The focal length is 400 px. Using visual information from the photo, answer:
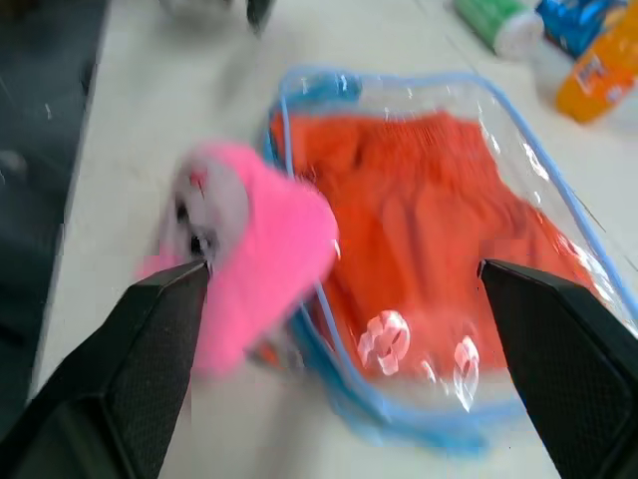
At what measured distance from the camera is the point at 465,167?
0.932ft

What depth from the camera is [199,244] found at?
0.468 feet

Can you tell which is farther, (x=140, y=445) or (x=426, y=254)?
(x=426, y=254)

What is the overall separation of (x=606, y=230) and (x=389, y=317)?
0.26 m

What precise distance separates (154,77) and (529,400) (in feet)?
1.13

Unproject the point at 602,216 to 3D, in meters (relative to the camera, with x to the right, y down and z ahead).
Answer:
(0.259, -0.020, 0.352)

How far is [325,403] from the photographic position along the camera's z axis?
0.19m

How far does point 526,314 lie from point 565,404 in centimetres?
1.9

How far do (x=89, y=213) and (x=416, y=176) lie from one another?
0.21 metres

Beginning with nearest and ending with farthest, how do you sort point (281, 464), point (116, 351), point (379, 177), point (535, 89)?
1. point (116, 351)
2. point (281, 464)
3. point (379, 177)
4. point (535, 89)

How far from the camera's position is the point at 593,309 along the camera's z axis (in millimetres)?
69

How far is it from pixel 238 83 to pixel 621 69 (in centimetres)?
39.1

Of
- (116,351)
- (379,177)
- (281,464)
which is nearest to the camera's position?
(116,351)

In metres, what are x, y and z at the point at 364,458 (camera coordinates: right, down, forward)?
(0.023, 0.103, 0.183)

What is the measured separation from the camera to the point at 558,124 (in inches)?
17.47

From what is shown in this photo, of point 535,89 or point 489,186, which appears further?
point 535,89

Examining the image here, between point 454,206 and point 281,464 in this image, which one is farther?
point 454,206

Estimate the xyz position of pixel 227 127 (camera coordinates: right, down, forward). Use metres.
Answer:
(-0.067, -0.085, 0.301)

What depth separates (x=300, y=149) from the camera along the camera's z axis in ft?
0.85

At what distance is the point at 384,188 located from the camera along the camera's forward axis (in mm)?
249

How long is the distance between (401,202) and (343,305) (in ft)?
0.27

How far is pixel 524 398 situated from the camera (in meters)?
0.08

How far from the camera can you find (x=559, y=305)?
7.2 centimetres
